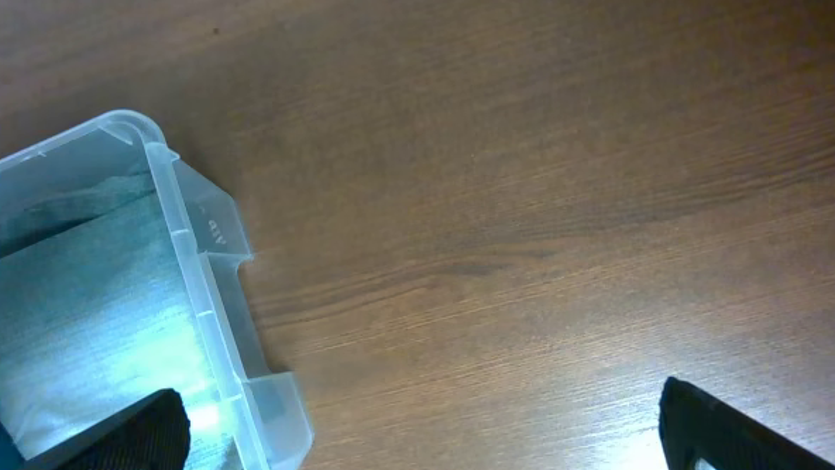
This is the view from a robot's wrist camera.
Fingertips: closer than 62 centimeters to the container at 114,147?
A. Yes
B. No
A
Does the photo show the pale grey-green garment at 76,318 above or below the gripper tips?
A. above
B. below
A
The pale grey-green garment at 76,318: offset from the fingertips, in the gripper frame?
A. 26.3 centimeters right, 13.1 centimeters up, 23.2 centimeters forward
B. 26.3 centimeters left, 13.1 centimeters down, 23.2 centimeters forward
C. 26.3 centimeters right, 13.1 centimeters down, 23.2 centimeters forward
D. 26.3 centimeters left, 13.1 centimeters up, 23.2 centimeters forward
B
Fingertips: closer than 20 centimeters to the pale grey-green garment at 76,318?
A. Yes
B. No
B
